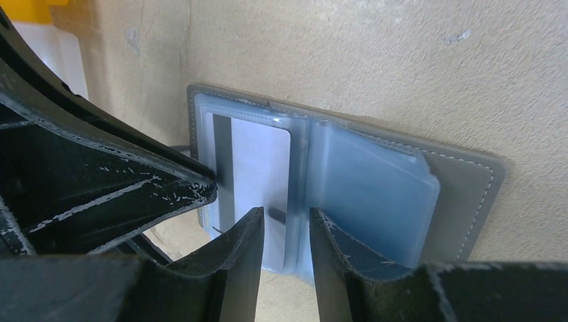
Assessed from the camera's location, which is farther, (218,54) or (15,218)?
(218,54)

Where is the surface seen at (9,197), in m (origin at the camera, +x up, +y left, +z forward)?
(-0.012, 0.101, 0.104)

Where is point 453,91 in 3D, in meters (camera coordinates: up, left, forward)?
(0.026, -0.058, 0.103)

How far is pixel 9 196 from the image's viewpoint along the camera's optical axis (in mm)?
104

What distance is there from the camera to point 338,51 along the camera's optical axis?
120 millimetres

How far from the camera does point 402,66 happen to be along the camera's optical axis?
109 mm

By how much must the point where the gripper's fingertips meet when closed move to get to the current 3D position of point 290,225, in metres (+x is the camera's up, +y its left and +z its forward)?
(-0.006, -0.002, 0.007)

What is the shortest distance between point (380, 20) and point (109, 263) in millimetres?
113

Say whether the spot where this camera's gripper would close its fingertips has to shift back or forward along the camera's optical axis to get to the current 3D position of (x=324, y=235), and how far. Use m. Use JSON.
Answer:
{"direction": "back", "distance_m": 0.046}

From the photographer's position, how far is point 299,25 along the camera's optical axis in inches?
4.94

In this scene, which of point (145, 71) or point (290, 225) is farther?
point (145, 71)

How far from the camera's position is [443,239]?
122 millimetres

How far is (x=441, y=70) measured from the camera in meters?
0.103

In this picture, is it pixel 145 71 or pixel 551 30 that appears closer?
pixel 551 30

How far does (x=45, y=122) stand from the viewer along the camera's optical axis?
0.333 ft

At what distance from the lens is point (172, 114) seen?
0.635 ft

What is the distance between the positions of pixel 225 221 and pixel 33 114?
0.109m

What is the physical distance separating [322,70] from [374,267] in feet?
0.282

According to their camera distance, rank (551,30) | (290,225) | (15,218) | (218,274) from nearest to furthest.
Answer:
(218,274) → (551,30) → (15,218) → (290,225)

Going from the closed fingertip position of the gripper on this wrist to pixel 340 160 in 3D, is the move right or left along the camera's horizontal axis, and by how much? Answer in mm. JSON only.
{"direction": "right", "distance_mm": 24}

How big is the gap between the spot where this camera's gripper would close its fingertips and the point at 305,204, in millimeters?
12

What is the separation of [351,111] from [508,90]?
55 mm

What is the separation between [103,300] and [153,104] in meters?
0.196

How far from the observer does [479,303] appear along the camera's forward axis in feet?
0.098

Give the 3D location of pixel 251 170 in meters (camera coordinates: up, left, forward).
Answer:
(-0.003, 0.020, 0.154)

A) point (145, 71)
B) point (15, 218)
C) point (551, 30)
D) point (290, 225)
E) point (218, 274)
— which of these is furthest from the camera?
point (145, 71)

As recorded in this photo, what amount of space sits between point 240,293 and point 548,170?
0.347 ft
